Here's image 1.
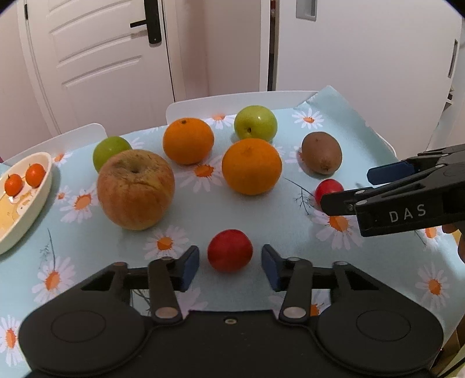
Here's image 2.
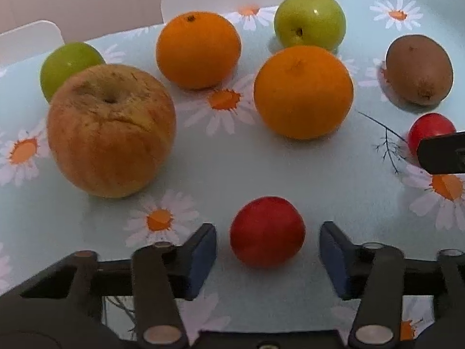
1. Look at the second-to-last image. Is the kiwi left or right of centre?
right
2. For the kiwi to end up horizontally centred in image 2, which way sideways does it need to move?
left
